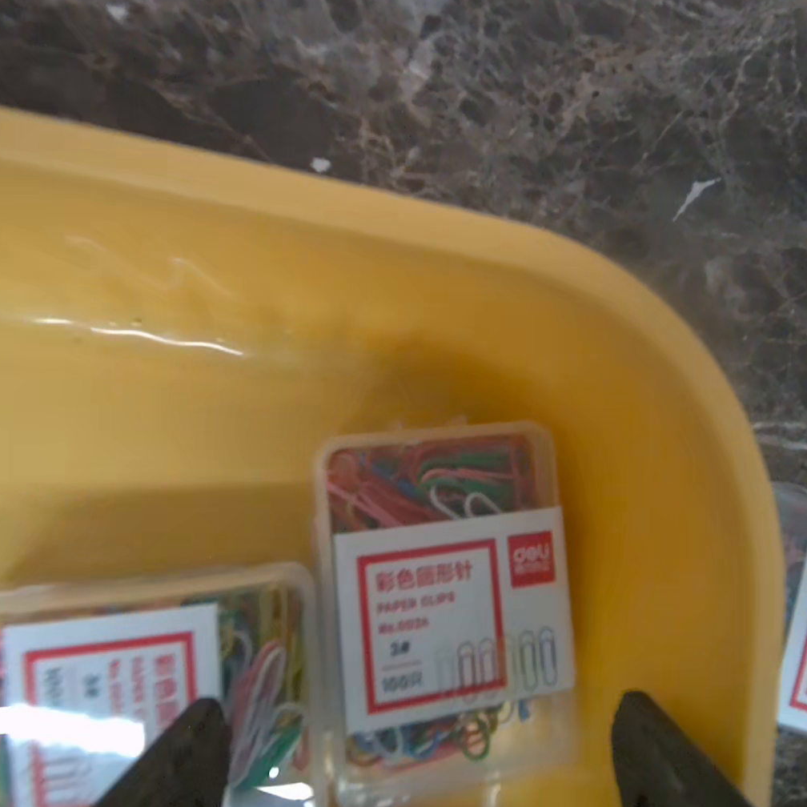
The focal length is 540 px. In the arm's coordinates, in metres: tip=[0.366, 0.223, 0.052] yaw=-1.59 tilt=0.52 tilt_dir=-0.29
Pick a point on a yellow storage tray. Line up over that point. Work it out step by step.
Yellow storage tray: at (20, 342)
Going straight down, the gripper lands at: (417, 702)
Offset right in the image ≈ -0.085 m
Offset up in the image ≈ 0.067 m
Image right, in the arm's axes = (cos(yaw), sin(yaw)) = (cos(-1.59), sin(-1.59)) = (-0.019, -1.000)
Image up, in the arm's axes = (-sin(yaw), cos(yaw)) = (1.000, -0.019)
Move = offset right × image right + offset up × image up = -0.085 × (-0.019, -1.000) + 0.067 × (1.000, -0.019) = (0.069, 0.084) m
Goal = tip + move = (0.366, 0.223) + (0.069, 0.084) = (0.435, 0.307) m
Distance to move = √(0.069² + 0.084²) = 0.109 m
Lined up already (within 0.02 m)? 0.109 ≥ 0.02, so no
